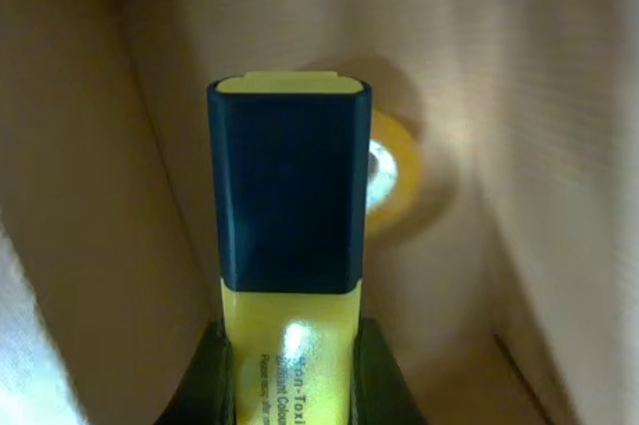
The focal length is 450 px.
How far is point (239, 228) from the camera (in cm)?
6.9
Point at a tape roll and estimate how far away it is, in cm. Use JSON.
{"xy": [393, 150], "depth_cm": 17.7}
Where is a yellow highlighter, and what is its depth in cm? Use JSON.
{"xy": [289, 117], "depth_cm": 6.4}
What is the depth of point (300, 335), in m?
0.074
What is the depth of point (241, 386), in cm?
6.5
